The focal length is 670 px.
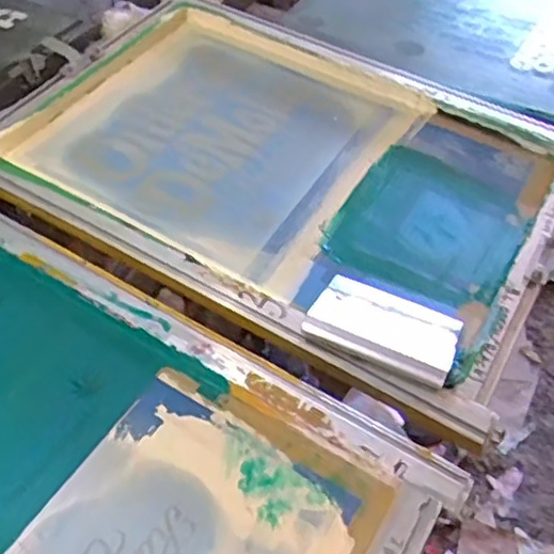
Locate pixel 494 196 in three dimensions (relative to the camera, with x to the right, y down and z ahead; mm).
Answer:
(298, -110, 925)

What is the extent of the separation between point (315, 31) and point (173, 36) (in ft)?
1.152

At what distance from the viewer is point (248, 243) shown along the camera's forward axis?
0.864 meters

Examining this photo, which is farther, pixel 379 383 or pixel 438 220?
pixel 438 220

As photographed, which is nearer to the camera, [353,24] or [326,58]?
[326,58]

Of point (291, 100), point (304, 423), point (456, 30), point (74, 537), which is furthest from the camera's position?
point (456, 30)

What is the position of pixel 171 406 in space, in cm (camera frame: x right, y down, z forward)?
(-10.8, 13.1, 68.2)

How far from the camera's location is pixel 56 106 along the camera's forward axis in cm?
98.6

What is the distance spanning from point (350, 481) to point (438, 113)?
0.614 metres

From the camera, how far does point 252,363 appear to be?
682 millimetres

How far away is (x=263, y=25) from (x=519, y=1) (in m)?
0.499

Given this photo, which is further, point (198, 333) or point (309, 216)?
point (309, 216)

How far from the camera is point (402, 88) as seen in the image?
1.038 metres

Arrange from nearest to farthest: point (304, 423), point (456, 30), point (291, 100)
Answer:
point (304, 423) < point (291, 100) < point (456, 30)

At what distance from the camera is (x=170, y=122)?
99.1 cm

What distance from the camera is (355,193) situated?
0.924 m

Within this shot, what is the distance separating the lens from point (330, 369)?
0.726 meters

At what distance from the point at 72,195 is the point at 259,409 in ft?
1.254

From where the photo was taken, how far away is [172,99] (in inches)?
40.12

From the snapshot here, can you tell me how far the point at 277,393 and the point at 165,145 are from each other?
45.7 cm

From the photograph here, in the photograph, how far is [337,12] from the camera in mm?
1315

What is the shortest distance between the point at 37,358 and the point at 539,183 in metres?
0.694

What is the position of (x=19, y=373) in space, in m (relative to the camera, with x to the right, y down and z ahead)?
(-0.271, 0.101, 0.700)
